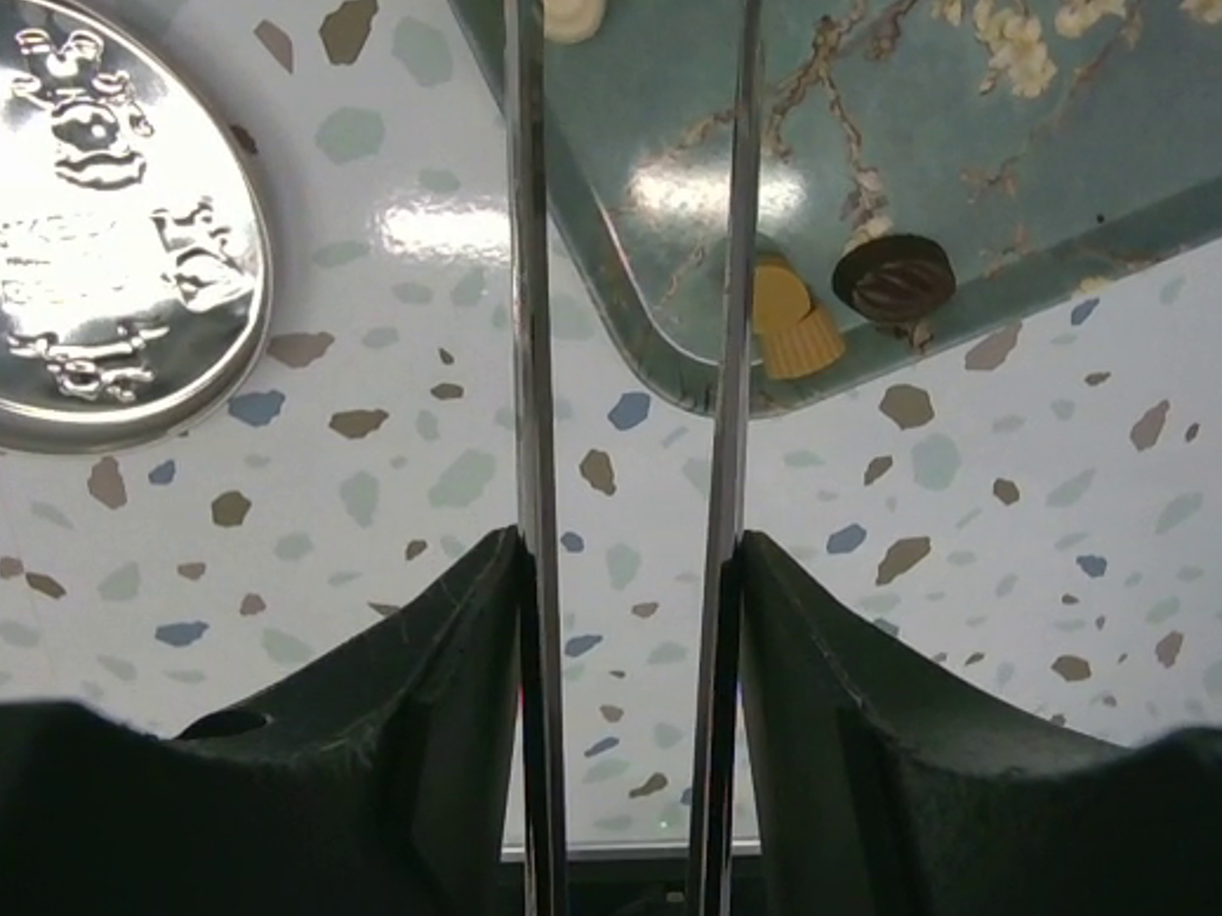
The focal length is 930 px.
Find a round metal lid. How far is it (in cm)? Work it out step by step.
Pixel: (71, 271)
Edges: (68, 5), (68, 450)
Size in the image = 450 - 5 = 445 px
True size ≈ 13.3 cm
Depth = focal length * true size / size in the image = 930 * 13.3 / 445 = 27.8 cm
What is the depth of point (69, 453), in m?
0.294
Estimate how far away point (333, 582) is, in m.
0.336
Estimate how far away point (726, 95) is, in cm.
25.9
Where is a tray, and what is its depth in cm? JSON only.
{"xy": [1056, 71], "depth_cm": 26.4}
